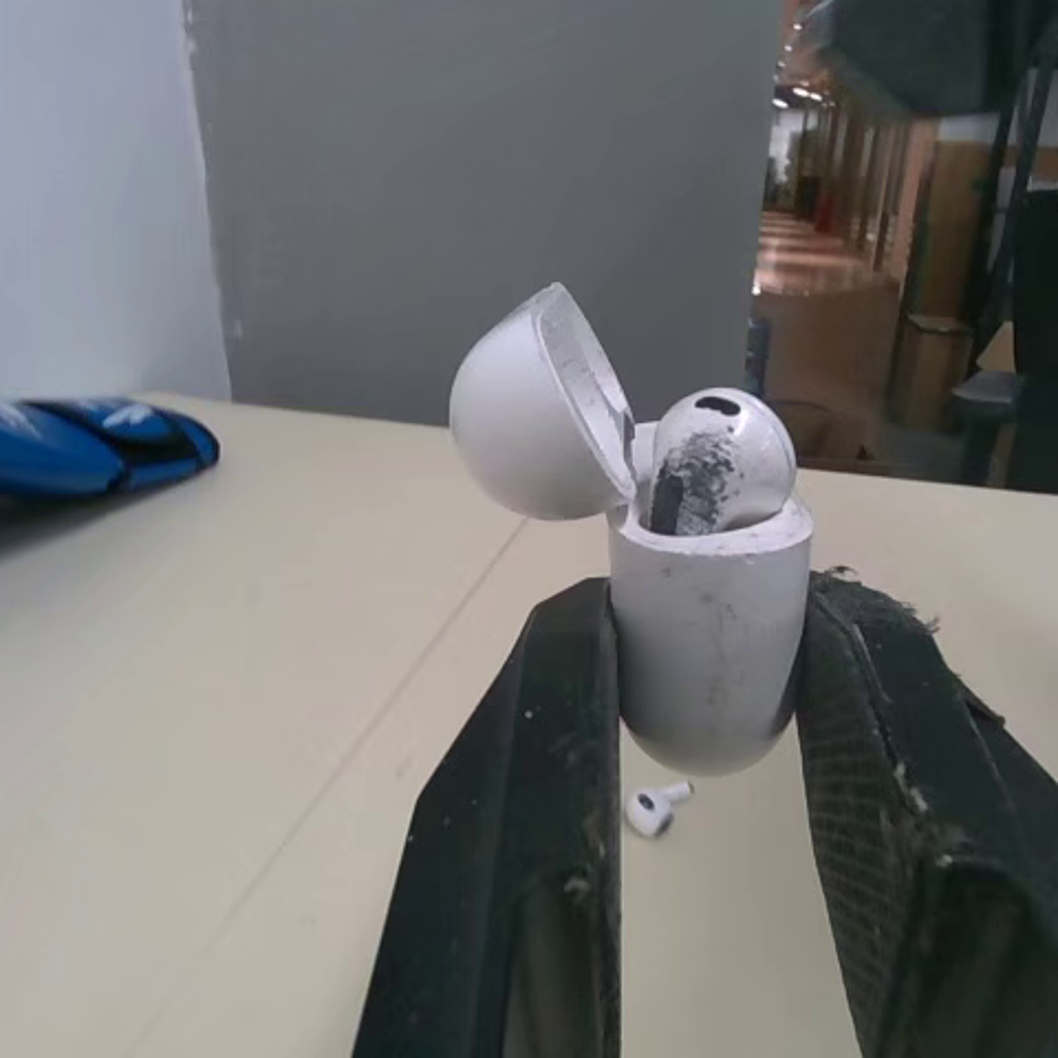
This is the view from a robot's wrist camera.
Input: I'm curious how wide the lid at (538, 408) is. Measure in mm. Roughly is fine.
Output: 17 millimeters
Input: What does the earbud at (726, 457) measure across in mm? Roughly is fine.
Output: 14 millimeters
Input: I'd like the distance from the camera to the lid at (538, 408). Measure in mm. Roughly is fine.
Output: 78 millimeters
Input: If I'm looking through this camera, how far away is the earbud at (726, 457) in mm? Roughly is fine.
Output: 82 millimeters
